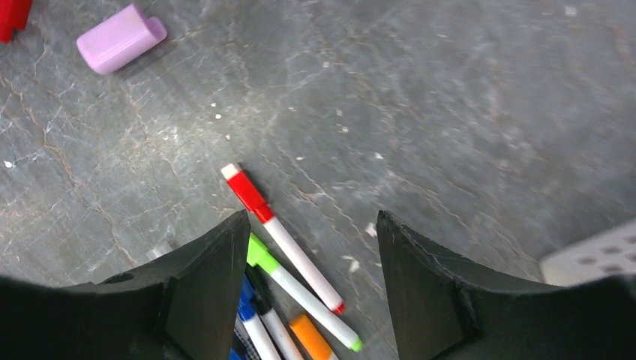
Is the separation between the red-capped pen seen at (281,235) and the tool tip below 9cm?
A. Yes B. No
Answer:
A
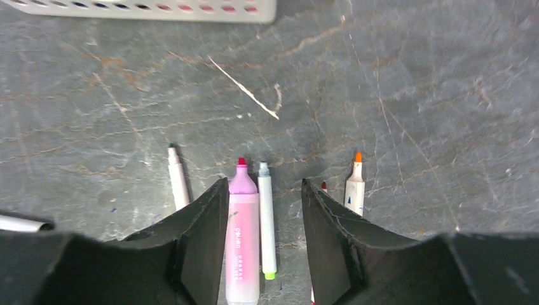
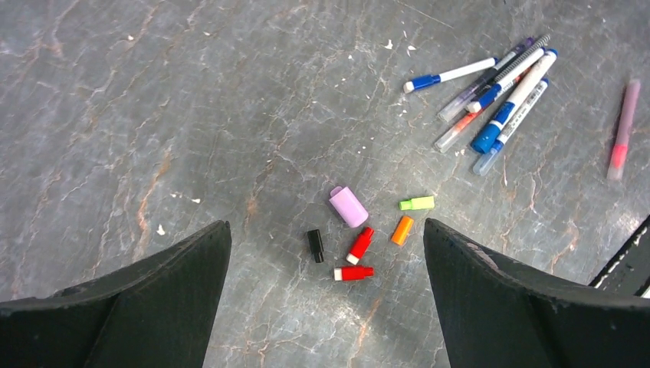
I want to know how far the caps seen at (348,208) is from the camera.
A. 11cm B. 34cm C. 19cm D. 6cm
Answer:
B
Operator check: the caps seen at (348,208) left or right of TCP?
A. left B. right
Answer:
B
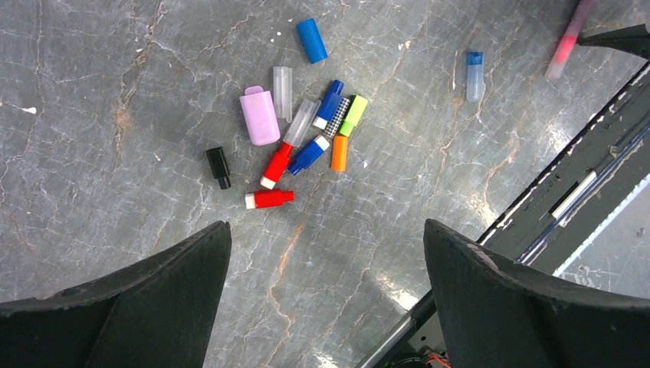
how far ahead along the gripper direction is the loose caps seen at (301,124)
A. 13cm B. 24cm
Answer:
A
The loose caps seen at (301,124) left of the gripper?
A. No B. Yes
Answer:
B
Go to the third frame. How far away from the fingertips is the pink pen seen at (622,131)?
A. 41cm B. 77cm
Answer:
A
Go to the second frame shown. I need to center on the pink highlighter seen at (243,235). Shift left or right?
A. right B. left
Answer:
B
